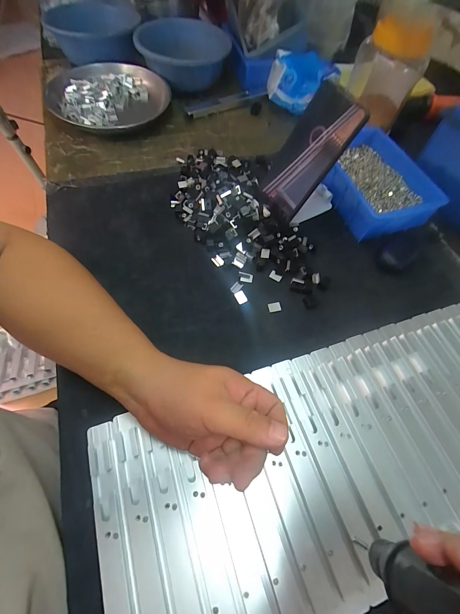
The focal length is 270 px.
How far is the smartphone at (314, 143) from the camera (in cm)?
36.1
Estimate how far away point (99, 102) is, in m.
0.524
